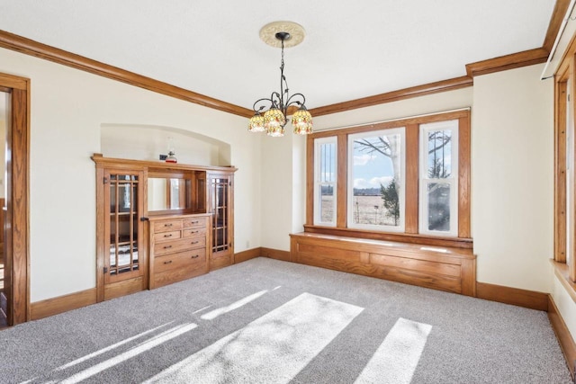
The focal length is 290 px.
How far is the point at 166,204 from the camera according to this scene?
173 inches

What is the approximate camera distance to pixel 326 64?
335 centimetres

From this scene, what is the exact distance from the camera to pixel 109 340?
250 centimetres

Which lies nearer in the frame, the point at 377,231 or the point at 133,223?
the point at 133,223

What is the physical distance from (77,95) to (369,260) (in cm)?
426

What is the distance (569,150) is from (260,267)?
410cm

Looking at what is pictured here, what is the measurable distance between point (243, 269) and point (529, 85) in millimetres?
4454

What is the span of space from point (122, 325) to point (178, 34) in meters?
2.81

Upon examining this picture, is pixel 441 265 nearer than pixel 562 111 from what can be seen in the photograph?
No

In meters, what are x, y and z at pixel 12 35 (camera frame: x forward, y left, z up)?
(2.69, 2.56, 1.45)

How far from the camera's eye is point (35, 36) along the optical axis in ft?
8.96

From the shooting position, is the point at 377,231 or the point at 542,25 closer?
the point at 542,25

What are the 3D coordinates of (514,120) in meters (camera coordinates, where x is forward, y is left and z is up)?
(3.24, -2.53, 0.79)

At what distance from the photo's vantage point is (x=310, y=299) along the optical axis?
11.3 ft

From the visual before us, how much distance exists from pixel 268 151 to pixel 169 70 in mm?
2412

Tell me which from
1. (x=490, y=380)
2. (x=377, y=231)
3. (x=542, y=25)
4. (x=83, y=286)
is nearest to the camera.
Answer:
(x=490, y=380)

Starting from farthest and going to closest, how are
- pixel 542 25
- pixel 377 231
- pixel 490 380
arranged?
pixel 377 231
pixel 542 25
pixel 490 380

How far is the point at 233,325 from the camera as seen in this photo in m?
2.80

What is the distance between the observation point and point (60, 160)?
3.08m

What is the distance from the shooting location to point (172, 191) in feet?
14.7

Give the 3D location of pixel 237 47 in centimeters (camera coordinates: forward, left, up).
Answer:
(296, 52, 147)

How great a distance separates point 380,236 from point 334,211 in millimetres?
913

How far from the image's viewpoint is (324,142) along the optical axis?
5227mm
